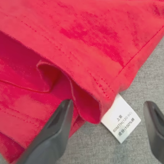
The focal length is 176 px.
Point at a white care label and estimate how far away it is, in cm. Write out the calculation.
Location: (120, 119)
Edge pixels: (108, 129), (131, 107)
Size in the image = √((131 − 108)² + (129 − 107)²) = 32 px
Physical size ≈ 2.5 cm
Depth = focal length × physical size / size in the image = 176 × 2.5 / 32 = 13.8 cm
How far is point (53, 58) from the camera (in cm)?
9.9
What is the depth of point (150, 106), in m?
0.094
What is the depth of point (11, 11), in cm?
11.0
